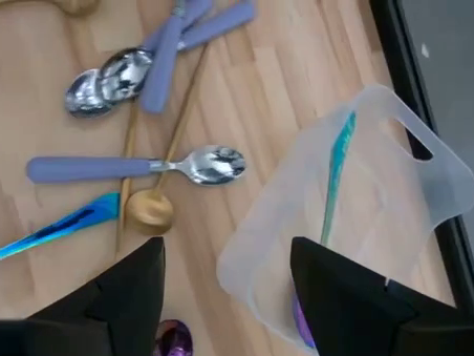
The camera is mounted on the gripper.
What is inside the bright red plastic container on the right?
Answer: The container is translucent white, not red.
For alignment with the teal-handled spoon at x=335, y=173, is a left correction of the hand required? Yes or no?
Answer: No.
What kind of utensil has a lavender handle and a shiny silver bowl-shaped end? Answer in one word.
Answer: Spoon
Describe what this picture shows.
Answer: Black gripper fingers are over a wooden surface with purple-handled, gold and shiny blue utensils, beside a translucent plastic container holding a teal utensil.
